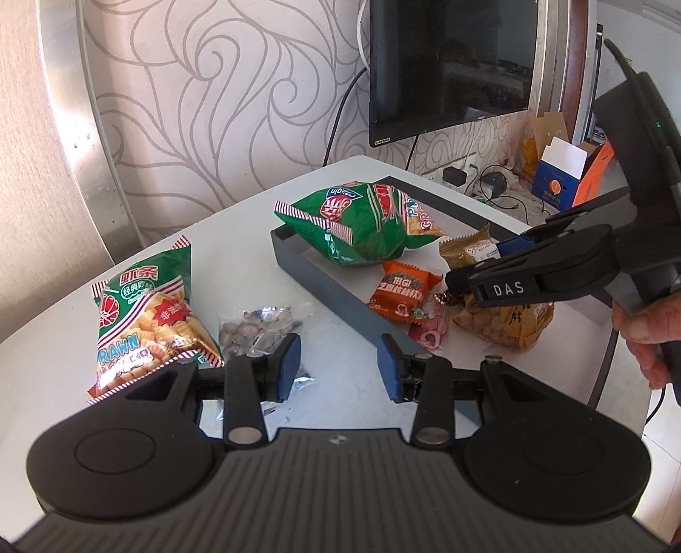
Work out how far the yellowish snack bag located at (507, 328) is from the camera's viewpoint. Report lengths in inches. approx. 8.2 in
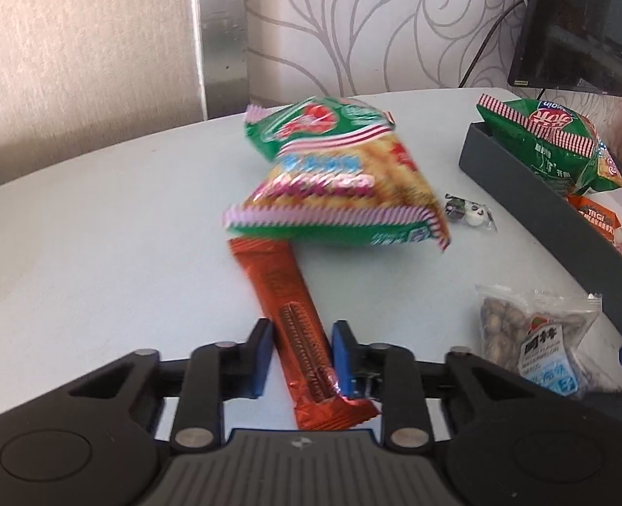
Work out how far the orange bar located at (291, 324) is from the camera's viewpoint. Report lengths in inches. approx. 6.3 in
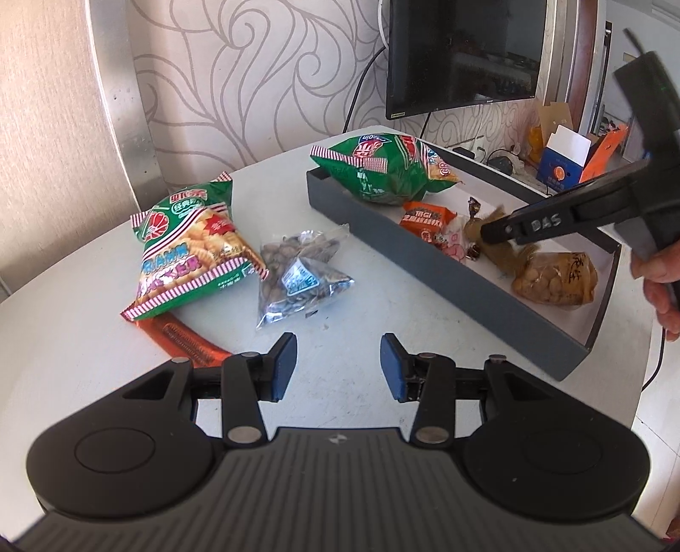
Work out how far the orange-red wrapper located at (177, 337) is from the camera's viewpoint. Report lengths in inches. approx. 8.0 in
